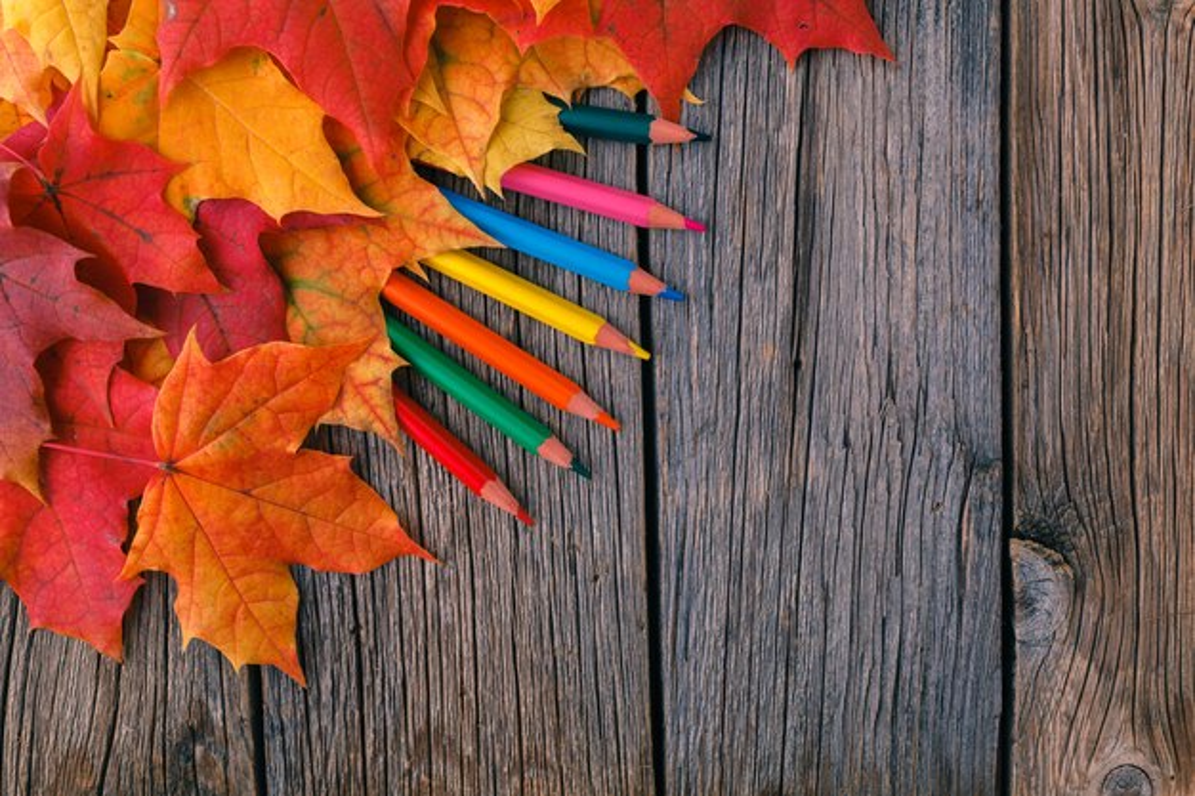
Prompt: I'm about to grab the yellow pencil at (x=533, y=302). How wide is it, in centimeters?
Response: 0.8 centimeters.

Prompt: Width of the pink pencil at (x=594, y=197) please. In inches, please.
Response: 0.3 inches.

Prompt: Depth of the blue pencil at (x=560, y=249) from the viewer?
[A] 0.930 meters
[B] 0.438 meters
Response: [B] 0.438 meters

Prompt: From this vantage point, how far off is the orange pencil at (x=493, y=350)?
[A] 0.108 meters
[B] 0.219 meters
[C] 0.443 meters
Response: [C] 0.443 meters

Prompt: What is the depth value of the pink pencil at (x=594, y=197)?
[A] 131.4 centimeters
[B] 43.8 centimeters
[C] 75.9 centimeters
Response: [B] 43.8 centimeters

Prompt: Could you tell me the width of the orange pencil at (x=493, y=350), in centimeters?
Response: 0.8 centimeters.

